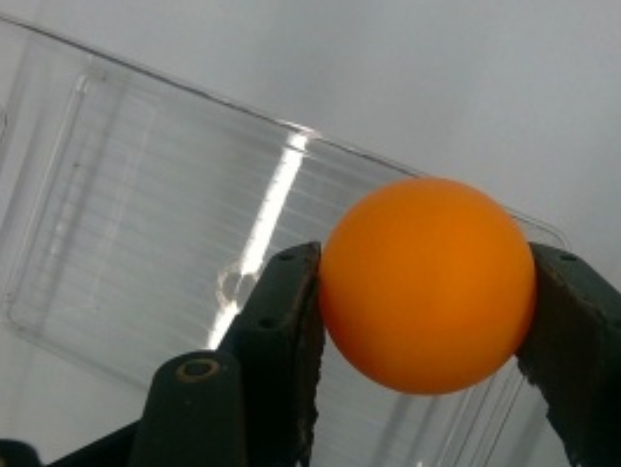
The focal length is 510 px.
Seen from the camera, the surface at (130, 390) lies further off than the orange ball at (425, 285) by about twenty-two centimetres.
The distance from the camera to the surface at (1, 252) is thirty-two centimetres.
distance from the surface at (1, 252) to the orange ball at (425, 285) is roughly thirty-one centimetres
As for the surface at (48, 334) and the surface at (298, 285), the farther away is the surface at (48, 334).
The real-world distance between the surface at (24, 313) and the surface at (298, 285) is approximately twenty-nine centimetres.
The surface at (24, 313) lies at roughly thirty-two centimetres from the camera.
